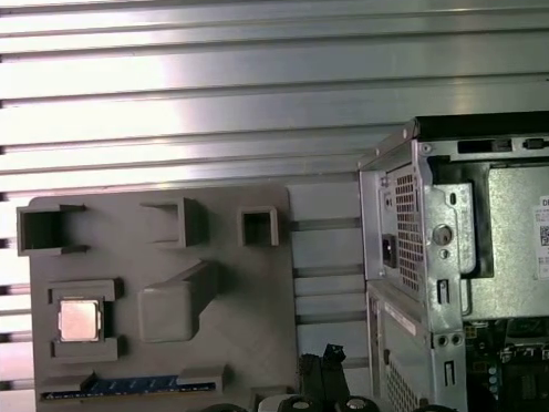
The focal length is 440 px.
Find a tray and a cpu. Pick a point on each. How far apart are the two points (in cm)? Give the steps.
Tray: at (240, 318), depth ≈ 36.8 cm
Cpu: at (79, 318), depth ≈ 35.1 cm
Difference across the image ≈ 12.9 cm
Depth difference = 36.8 - 35.1 = 1.7 cm
Straight-line distance = √(difference across the image² + depth difference²) = √(12.9² + 1.7²) = 13.0 cm
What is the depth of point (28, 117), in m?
0.377
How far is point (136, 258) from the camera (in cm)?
36.7
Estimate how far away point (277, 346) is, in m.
0.368
